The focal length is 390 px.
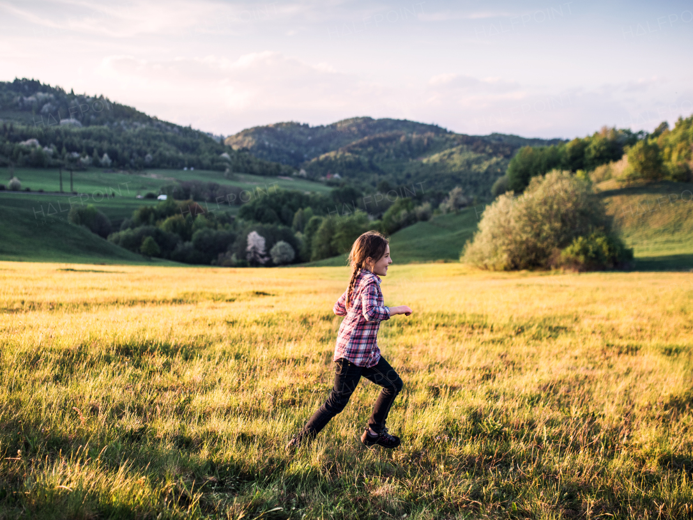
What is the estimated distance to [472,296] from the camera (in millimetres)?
20030

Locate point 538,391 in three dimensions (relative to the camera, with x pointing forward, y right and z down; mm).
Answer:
(6771, 3188, 2204)

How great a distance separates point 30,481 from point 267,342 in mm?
5255

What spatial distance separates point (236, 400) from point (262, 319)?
5.09 m

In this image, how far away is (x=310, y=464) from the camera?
3941 millimetres

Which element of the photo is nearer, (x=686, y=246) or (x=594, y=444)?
(x=594, y=444)

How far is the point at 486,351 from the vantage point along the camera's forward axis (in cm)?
896

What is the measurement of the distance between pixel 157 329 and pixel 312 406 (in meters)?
4.36

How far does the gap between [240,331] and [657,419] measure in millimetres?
7511

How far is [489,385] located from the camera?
6.75m

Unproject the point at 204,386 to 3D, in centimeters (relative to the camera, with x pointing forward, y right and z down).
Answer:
(545, -203, 181)

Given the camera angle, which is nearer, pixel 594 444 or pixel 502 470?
pixel 502 470

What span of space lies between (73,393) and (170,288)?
13700mm

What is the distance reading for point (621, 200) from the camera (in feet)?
266

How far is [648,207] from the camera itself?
7600 cm

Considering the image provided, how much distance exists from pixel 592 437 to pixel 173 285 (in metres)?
18.5

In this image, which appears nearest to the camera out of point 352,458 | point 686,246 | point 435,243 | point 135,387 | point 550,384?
point 352,458

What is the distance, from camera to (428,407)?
216 inches

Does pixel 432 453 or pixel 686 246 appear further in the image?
pixel 686 246

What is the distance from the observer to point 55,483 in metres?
2.97

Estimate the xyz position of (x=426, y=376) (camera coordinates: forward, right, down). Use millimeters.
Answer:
(6862, 1361, 2019)

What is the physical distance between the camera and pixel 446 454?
460 centimetres

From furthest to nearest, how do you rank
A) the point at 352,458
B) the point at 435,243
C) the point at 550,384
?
the point at 435,243
the point at 550,384
the point at 352,458
